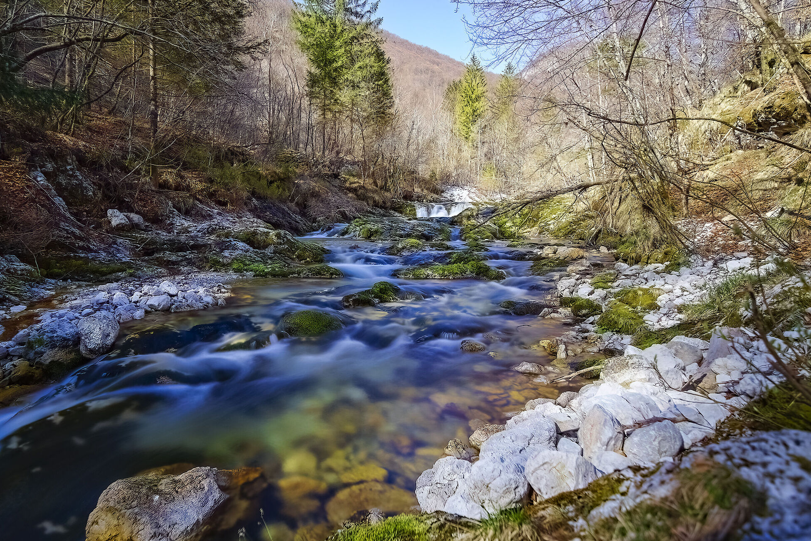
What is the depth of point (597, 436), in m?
1.98
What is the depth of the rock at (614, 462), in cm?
190.2
